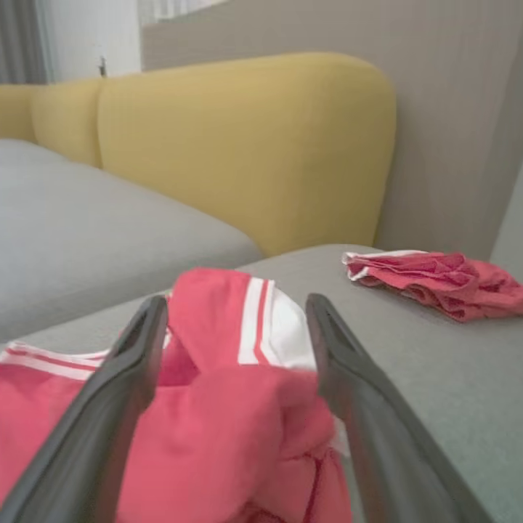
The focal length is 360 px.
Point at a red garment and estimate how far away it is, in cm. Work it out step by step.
Location: (455, 284)
Opposite edges: (434, 307), (452, 254)
Span in pixels = √((452 − 434)² + (307 − 254)²) = 56 px
Physical span ≈ 5.9 cm
Distance = focal length × physical span / span in pixels = 360 × 5.9 / 56 = 37.9 cm
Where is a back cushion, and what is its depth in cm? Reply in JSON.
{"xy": [65, 102], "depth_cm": 164.4}
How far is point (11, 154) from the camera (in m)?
1.533
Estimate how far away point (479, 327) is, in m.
0.360
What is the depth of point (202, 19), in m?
1.226
